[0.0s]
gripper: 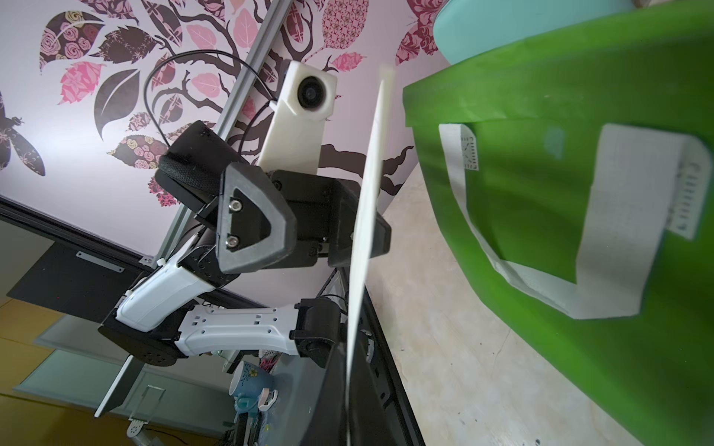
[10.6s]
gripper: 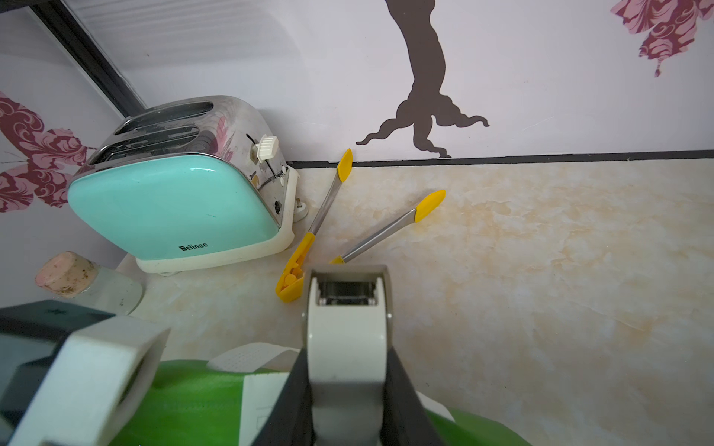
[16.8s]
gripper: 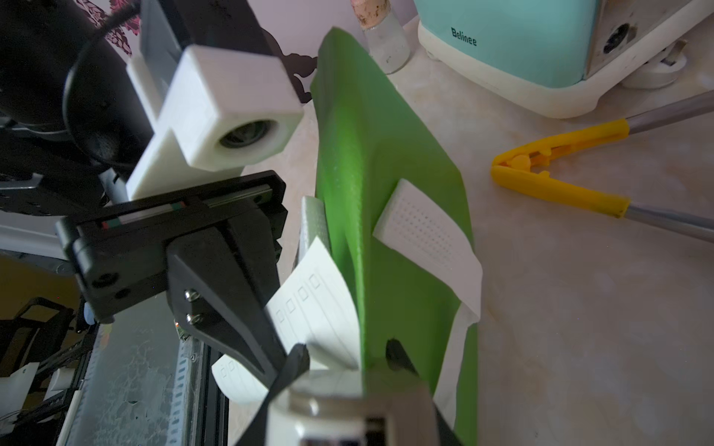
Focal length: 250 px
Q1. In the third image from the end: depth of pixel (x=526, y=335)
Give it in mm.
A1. Roughly 216 mm.

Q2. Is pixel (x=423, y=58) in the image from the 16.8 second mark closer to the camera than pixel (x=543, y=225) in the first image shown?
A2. No.

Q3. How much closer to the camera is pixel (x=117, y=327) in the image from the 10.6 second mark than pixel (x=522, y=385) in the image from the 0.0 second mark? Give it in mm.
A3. 170 mm.

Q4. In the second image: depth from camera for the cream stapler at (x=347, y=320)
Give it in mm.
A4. Roughly 74 mm.

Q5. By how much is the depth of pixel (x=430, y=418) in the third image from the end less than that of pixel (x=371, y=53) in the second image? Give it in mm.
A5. 100 mm.

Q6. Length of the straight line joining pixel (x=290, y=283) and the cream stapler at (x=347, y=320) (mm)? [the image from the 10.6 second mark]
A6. Roughly 309 mm.

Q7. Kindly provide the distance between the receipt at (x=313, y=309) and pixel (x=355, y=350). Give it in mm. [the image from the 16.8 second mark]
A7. Roughly 20 mm.

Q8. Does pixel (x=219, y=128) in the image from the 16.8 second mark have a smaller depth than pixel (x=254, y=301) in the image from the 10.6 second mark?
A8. Yes.

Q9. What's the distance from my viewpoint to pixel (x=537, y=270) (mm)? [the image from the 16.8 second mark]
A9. Roughly 227 mm.

